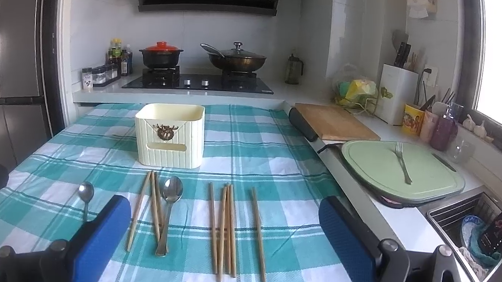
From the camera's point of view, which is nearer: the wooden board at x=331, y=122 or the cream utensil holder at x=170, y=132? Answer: The cream utensil holder.
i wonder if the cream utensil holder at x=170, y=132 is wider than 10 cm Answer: Yes.
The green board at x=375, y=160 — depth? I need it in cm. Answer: 46.2 cm.
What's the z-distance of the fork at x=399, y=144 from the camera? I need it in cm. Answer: 51.6 cm.
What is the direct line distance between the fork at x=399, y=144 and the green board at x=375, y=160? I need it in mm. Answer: 156 mm.
